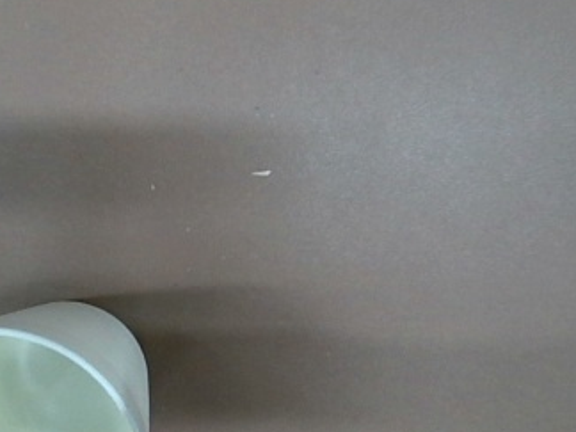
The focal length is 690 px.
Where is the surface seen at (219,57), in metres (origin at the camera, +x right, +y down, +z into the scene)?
(-0.024, -0.056, 0.240)

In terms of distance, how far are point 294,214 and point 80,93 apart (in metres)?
0.087

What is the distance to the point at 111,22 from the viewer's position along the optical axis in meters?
0.236

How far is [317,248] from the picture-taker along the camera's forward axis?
0.247 metres

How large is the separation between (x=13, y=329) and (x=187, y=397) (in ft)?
0.320

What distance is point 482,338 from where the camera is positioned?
254mm

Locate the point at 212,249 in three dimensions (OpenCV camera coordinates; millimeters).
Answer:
(-27, 12, 245)

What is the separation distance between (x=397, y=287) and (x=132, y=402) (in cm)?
11.0

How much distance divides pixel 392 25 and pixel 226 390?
0.143 metres

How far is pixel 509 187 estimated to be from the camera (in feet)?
0.821

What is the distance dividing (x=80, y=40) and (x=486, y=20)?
0.143m

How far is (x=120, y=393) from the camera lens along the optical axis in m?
0.167

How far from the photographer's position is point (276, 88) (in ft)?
0.793

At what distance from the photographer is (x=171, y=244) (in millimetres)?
244

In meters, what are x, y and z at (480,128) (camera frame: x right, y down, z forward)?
(0.068, -0.031, 0.248)

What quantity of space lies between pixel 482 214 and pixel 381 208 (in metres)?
0.036

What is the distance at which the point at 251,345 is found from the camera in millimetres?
249

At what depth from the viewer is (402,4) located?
24.2cm
